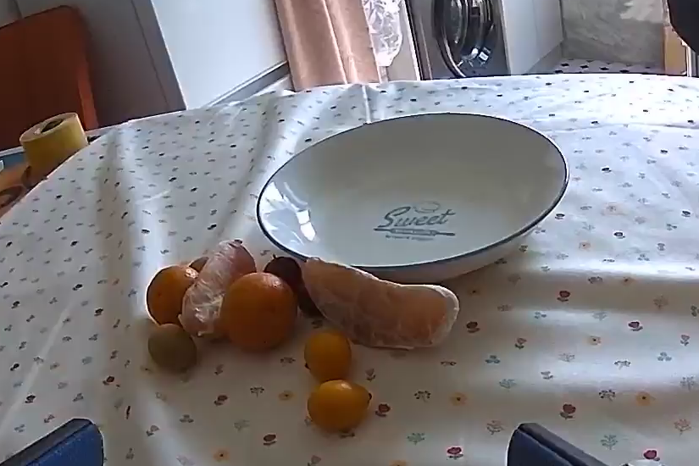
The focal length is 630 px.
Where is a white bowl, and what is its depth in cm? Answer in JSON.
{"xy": [408, 198], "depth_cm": 44.4}
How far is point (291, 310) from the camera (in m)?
0.347
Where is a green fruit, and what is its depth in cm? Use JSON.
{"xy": [173, 351], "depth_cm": 34.9}
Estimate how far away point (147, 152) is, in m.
0.672
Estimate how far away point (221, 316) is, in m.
0.351
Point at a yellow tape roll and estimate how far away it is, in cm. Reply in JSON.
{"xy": [60, 136], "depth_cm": 70.6}
